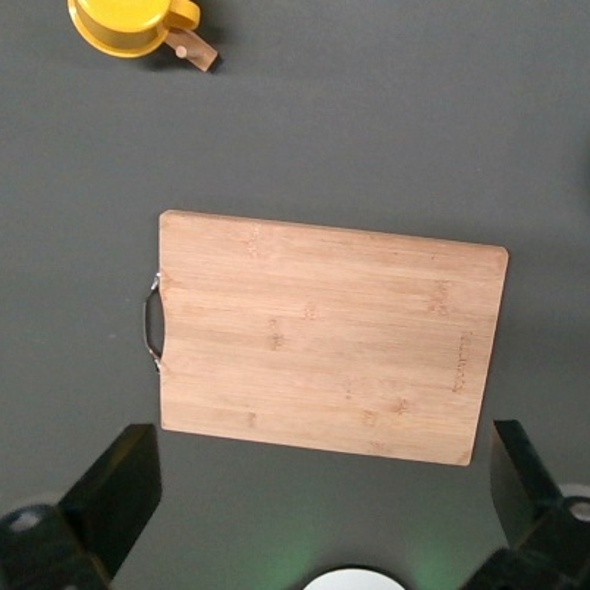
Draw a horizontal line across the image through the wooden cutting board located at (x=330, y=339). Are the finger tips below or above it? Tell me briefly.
The finger tips appear below the wooden cutting board located at (x=330, y=339) in the image.
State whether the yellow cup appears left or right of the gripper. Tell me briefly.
It's left for the yellow cup.
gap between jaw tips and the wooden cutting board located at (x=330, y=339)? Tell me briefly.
Around 39.9 centimeters to the wooden cutting board.
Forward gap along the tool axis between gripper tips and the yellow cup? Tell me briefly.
That'd be 24.8 centimeters.
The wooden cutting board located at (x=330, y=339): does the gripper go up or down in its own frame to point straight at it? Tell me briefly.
You'd move down.
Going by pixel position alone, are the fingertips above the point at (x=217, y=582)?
Yes.
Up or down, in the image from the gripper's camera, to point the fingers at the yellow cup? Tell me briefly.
Up in the wrist-cam view.
